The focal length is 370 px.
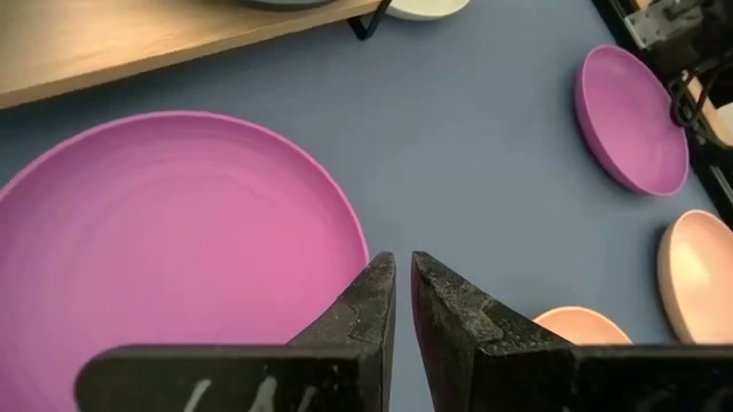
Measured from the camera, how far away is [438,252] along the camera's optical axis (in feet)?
0.955

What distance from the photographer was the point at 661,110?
486mm

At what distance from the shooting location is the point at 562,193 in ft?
1.231

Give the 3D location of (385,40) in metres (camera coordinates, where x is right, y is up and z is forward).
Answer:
(0.014, 0.149, 0.327)

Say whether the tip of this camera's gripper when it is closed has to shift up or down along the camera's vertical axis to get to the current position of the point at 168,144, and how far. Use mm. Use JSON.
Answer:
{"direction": "up", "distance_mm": 56}

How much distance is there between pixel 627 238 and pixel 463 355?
43.3 centimetres

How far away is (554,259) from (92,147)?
362 millimetres

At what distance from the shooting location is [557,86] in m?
0.420

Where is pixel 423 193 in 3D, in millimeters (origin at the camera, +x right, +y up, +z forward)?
(43, 12, 300)

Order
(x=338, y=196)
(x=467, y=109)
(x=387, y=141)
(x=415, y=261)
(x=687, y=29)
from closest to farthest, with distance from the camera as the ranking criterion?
(x=415, y=261) → (x=338, y=196) → (x=387, y=141) → (x=467, y=109) → (x=687, y=29)

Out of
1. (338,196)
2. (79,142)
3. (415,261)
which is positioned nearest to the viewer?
(415,261)

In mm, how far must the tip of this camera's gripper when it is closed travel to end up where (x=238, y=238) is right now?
145

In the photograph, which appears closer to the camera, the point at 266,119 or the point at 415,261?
the point at 415,261

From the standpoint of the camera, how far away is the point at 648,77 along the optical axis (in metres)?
0.485

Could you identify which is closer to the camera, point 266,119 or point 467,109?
point 266,119

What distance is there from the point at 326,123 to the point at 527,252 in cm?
20.9

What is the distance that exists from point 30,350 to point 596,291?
1.378ft

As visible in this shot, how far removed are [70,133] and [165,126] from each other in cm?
5.3

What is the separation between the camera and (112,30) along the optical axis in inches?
7.46

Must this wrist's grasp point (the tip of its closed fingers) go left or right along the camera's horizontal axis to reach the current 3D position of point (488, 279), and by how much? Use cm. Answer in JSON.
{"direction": "right", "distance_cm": 8.8}

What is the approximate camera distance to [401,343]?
25.7 centimetres

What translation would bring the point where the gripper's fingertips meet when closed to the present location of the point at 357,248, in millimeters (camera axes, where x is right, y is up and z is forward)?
(-18, -7, 131)

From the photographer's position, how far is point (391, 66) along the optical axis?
322mm

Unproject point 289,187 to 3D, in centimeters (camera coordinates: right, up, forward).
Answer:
(-5.2, 1.4, 24.2)

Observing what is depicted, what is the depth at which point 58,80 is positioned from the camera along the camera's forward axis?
0.571 feet

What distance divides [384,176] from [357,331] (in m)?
0.231

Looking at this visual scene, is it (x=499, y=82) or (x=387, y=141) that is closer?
(x=387, y=141)
